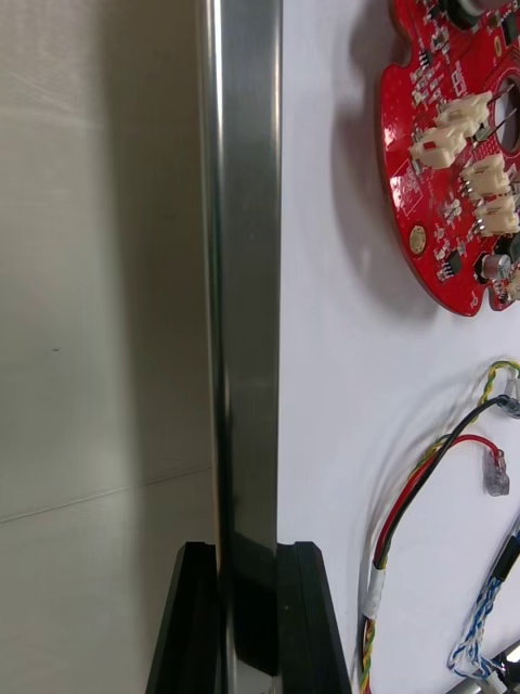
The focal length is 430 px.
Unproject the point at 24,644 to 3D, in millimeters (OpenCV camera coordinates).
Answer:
(-65, 86, 122)

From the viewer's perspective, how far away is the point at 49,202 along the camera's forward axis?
0.303 feet

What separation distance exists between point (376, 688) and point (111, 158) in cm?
26.8

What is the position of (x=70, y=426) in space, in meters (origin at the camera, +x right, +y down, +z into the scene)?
(-0.046, 0.020, 0.109)

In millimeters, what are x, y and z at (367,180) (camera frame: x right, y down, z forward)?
(37, -53, 136)

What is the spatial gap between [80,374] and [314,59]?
0.105 metres

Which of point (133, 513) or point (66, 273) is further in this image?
point (133, 513)

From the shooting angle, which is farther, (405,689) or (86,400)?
(405,689)

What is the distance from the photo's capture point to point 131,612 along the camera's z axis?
134 mm

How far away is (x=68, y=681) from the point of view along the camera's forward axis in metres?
0.132

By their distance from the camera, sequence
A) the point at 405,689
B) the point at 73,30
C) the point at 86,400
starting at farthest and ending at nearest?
the point at 405,689 → the point at 86,400 → the point at 73,30

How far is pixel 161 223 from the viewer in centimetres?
10.3

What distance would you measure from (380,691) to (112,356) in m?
0.235

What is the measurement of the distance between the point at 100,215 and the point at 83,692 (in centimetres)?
14.7

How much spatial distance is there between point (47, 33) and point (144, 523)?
0.400 ft

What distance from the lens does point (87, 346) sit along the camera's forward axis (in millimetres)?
105

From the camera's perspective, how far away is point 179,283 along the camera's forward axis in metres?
0.109

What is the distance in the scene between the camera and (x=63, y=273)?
0.098 meters

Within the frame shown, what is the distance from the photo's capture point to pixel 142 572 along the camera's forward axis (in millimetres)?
131

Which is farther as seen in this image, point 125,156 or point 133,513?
point 133,513

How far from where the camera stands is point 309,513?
0.161m

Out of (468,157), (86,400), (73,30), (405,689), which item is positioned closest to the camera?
(73,30)
